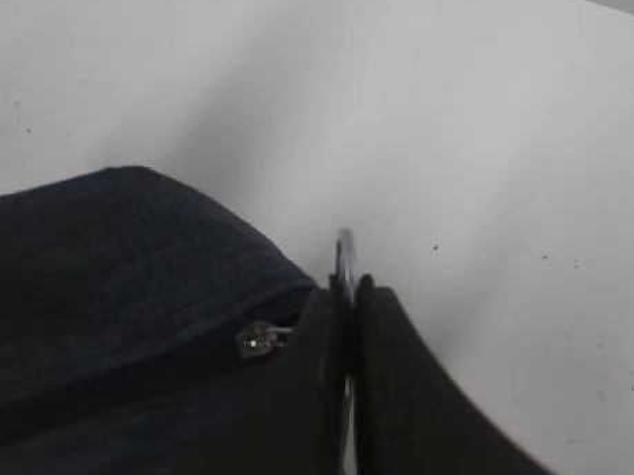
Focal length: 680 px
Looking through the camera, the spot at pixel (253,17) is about sixteen inches away.
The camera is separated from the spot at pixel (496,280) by twelve inches.
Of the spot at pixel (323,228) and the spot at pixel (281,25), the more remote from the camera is the spot at pixel (281,25).
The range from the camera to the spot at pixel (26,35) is seventeen inches.
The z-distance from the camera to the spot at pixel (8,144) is fifteen inches.
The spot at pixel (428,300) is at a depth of twelve inches.
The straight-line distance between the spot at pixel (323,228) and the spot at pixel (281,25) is six inches.
